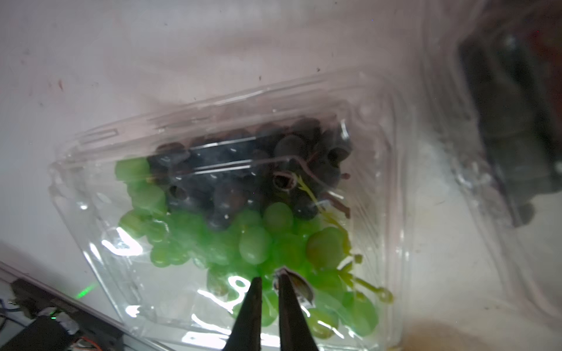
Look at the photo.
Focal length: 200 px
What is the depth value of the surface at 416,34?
About 9.7cm from the camera.
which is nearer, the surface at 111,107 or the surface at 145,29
The surface at 145,29 is the nearer one.
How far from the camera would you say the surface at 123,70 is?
It's roughly 14.3cm from the lens.
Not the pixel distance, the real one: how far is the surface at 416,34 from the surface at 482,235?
Roughly 12.1cm.
